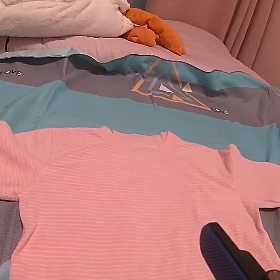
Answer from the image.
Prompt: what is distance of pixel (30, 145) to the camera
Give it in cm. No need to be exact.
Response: Pixel (30, 145) sits about 35 centimeters away.

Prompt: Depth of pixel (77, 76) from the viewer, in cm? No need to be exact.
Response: I'd estimate 58 centimeters.

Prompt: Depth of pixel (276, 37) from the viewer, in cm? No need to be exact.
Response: About 142 centimeters from the camera.

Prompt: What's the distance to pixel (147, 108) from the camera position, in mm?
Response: About 562 millimeters.

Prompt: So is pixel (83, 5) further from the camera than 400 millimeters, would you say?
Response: yes

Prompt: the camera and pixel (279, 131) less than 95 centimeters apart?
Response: yes

